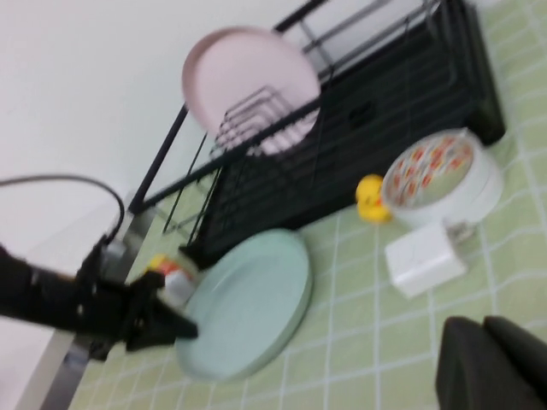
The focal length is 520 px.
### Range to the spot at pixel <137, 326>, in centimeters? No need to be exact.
~53cm

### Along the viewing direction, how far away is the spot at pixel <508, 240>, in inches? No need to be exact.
~15in

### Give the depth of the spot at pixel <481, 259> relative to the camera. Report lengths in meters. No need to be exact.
~0.39m

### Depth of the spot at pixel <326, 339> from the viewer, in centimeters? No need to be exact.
~44cm

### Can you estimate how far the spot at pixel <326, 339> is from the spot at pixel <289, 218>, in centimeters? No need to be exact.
~17cm

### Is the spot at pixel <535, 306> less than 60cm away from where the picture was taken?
yep

